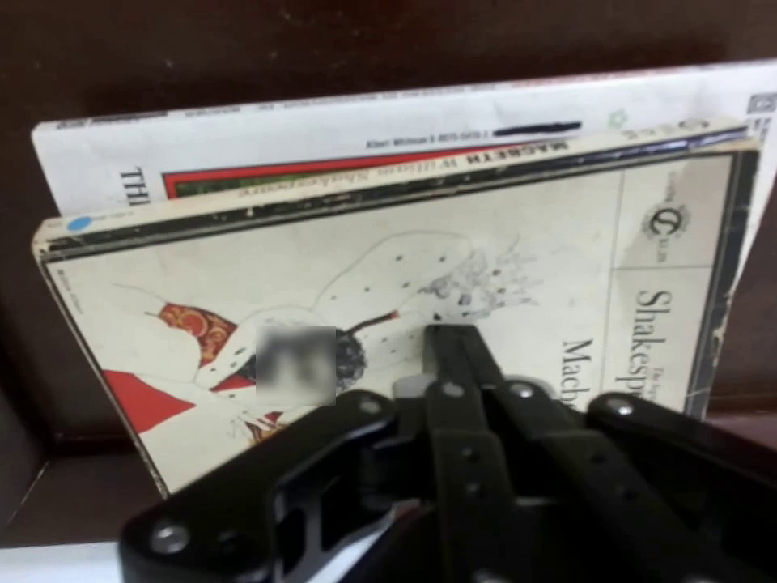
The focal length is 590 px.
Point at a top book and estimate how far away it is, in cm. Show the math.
Pixel: (547, 210)
Edges: (87, 355), (745, 259)
Size in the image = sqrt((745 - 87)**2 + (355 - 259)**2) = 665 px
Real size ~ 17.7 cm
Distance from the camera = focal length * real size / size in the image = 590 * 17.7 / 665 = 15.7 cm
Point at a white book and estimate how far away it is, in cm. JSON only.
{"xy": [303, 129], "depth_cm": 15.0}
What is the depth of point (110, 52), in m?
0.16
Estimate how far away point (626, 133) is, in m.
0.15
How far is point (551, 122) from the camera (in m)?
0.15
